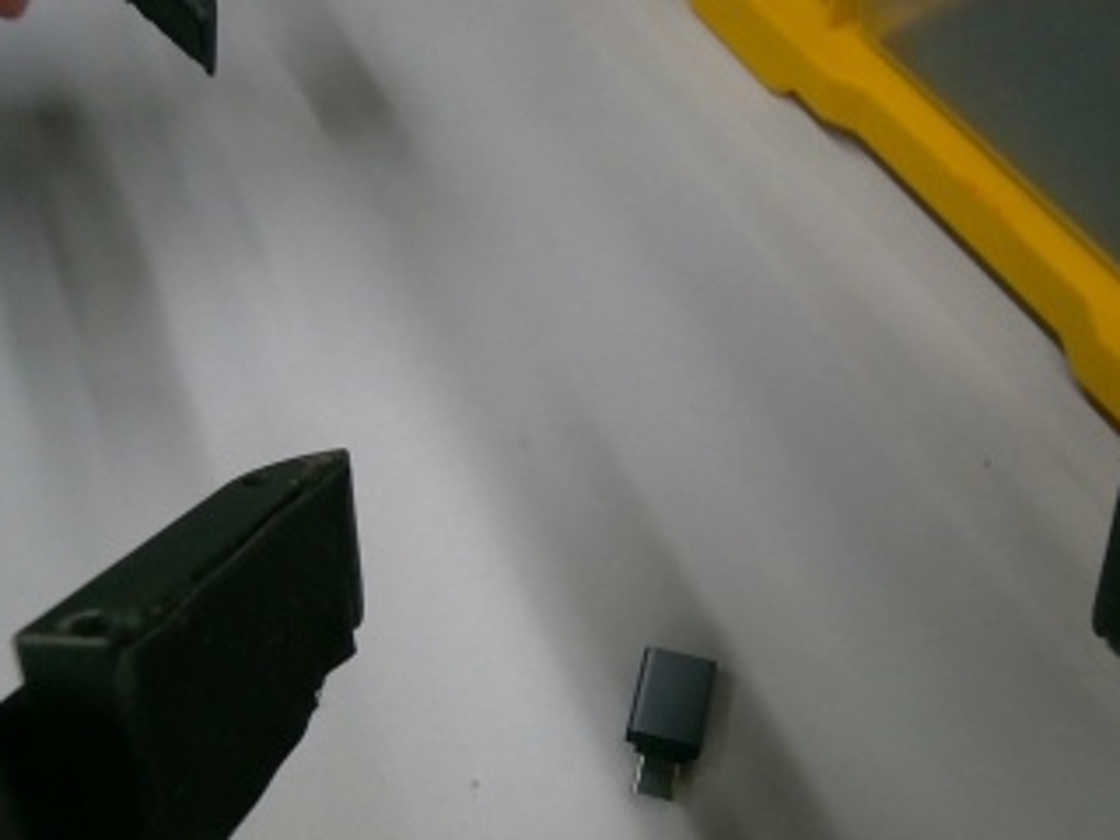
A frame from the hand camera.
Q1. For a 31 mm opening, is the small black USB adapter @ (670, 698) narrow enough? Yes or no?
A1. yes

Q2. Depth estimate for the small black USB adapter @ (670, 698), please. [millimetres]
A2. 146 mm

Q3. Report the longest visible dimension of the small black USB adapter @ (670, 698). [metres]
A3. 0.026 m

